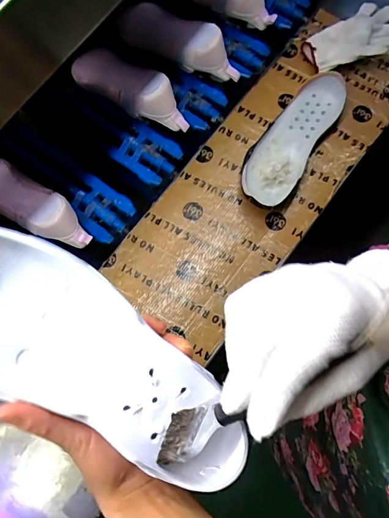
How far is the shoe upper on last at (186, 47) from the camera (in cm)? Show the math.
Endpoints: (119, 32), (239, 72)
Real size: about 22.5 cm
Apparent size = sqrt((239 - 119)^2 + (72 - 32)^2) = 126 px
Focal length: about 380 px
Depth = focal length * real size / apparent size = 380 * 22.5 / 126 = 67.9 cm
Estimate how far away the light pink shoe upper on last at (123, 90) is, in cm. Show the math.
Endpoints: (71, 73), (187, 122)
Real size: about 22.2 cm
Apparent size = sqrt((187 - 71)^2 + (122 - 73)^2) = 126 px
Depth = focal length * real size / apparent size = 380 * 22.2 / 126 = 67.0 cm
